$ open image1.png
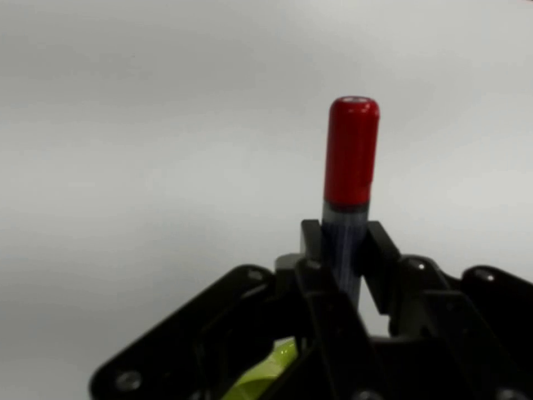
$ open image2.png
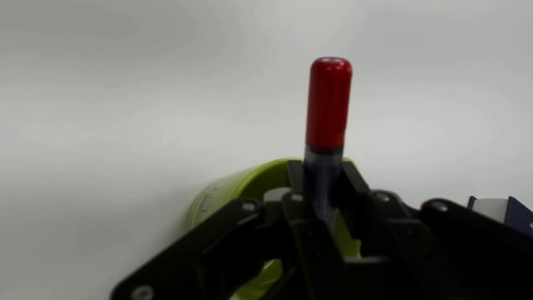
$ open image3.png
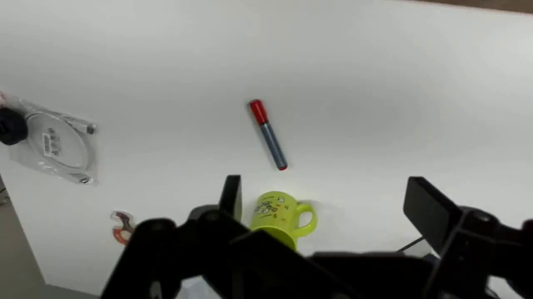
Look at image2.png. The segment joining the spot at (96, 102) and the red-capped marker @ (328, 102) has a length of 17cm.
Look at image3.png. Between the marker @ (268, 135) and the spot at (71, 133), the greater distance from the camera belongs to the spot at (71, 133).
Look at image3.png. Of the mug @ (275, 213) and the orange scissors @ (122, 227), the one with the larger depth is the orange scissors.
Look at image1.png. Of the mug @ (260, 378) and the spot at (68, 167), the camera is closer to the mug @ (260, 378).
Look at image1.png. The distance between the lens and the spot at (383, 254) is 14cm.
